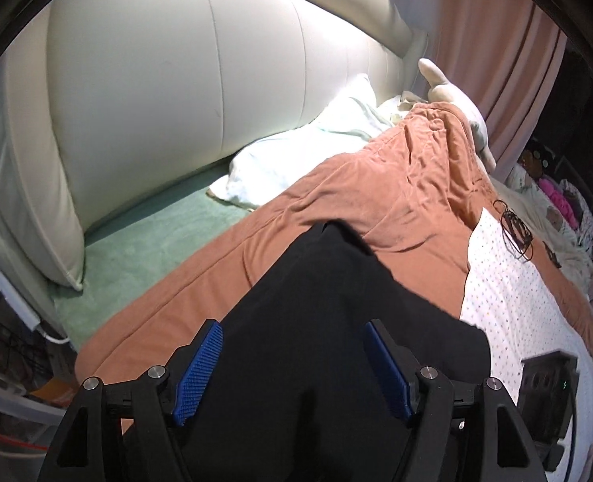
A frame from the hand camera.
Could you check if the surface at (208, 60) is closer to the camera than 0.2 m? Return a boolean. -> False
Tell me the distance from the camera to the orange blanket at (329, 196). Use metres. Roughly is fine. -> 0.42
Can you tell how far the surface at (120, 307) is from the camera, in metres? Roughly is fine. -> 0.24
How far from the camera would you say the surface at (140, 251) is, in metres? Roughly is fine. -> 0.30
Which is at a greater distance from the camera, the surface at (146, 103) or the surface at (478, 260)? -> surface at (478, 260)
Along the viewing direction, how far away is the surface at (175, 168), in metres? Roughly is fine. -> 0.35
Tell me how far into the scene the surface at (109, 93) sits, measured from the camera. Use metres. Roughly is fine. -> 0.19
